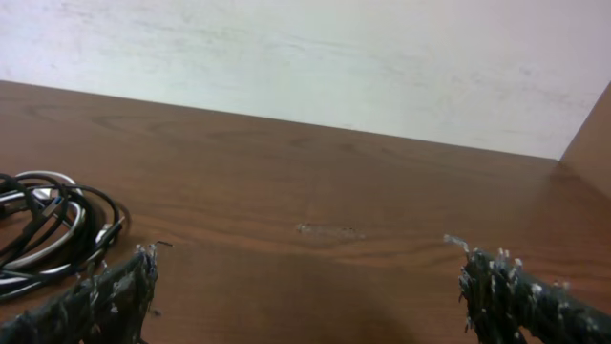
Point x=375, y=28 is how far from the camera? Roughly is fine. 0.53 m.
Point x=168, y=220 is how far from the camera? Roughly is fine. 0.34 m.
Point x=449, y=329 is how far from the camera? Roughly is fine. 0.28 m.
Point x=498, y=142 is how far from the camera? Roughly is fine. 0.63 m.
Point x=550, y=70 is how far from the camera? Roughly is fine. 0.56 m.
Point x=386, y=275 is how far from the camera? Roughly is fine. 0.32 m.
